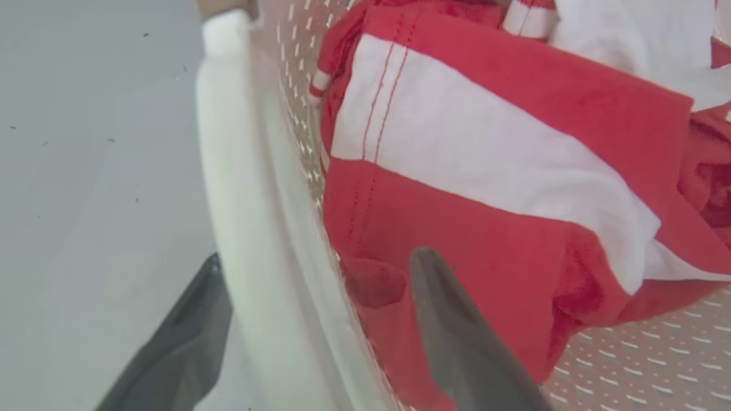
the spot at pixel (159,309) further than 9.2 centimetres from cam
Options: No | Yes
Yes
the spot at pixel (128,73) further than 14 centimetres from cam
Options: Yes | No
Yes
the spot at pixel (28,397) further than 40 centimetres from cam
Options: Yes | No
No
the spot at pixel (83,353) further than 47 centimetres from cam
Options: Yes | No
No
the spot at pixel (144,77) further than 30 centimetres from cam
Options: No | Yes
No
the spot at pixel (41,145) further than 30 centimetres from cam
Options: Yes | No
No
